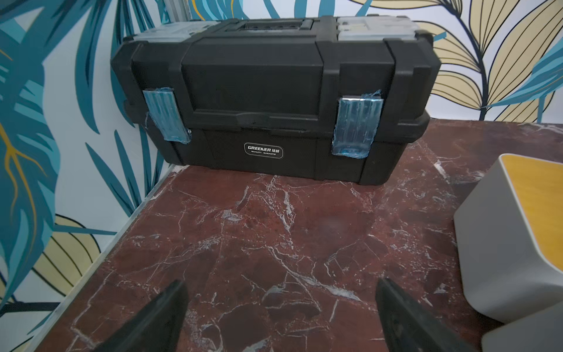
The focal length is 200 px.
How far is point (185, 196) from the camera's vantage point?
0.32 m

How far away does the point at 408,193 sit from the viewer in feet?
0.98

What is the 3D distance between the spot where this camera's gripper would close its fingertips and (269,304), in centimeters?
13.8

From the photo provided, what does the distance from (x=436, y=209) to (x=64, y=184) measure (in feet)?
1.64

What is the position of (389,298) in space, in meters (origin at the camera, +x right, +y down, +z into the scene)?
(0.046, 0.049, 0.083)

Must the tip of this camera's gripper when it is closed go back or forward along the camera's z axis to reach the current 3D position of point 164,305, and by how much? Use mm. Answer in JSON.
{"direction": "back", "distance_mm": 19}

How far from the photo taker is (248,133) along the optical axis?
277mm

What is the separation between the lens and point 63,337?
19.7 centimetres

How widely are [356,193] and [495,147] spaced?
0.961ft

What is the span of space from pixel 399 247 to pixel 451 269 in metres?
0.05

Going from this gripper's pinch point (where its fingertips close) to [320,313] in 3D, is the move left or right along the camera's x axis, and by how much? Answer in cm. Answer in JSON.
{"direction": "right", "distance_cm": 4.0}

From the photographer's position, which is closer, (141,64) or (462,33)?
(141,64)

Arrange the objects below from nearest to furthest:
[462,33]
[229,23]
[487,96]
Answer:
[229,23] → [462,33] → [487,96]

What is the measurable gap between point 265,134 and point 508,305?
0.29m

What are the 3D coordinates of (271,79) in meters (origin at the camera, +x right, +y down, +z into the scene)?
(-0.011, -0.102, 0.225)

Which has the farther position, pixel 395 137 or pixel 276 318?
pixel 395 137

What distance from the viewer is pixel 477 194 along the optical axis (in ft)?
0.73

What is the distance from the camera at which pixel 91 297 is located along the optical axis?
0.728 feet

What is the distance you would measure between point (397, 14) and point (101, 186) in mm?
576

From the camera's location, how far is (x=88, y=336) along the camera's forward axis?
0.20 metres

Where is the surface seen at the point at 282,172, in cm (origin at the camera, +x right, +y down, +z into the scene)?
(0.2, -0.5, 32.5)

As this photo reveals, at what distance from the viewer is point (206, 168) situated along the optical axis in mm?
359

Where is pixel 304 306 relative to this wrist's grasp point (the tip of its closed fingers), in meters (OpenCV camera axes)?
(0.024, 0.078, 0.110)

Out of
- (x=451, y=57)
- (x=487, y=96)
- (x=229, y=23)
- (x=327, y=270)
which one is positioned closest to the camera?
(x=327, y=270)

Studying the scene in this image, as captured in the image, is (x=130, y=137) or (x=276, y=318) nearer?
(x=276, y=318)

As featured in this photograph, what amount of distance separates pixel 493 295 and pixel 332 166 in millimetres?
198

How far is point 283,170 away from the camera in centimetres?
32.1
